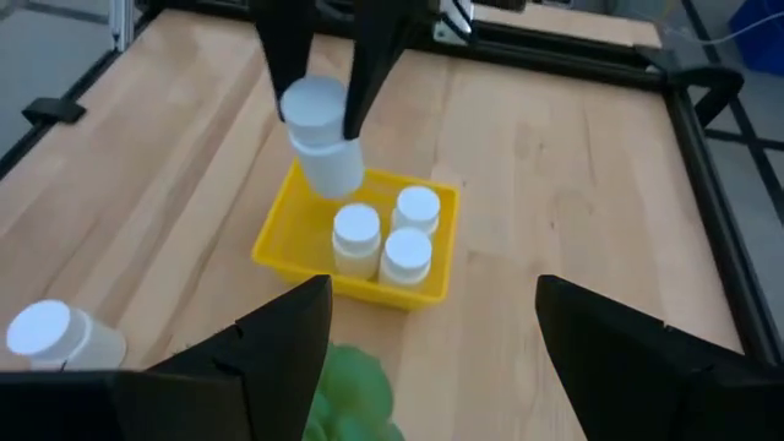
Input: I want to know the distance between the gripper fingertips and the bright yellow shallow plastic basket at column 292, row 249. Answer in centimeters. Roughly is fine.
Output: About 28 centimeters
Input: Could you tell me how far to the left or right the bottle at column 358, row 224 is from the fingers in centimeters? Roughly is fine.
Output: 4 centimeters left
Input: If I'm looking through this camera, how far away is the bottle at column 358, row 224 in centimeters? Roughly is fine.
Output: About 31 centimeters
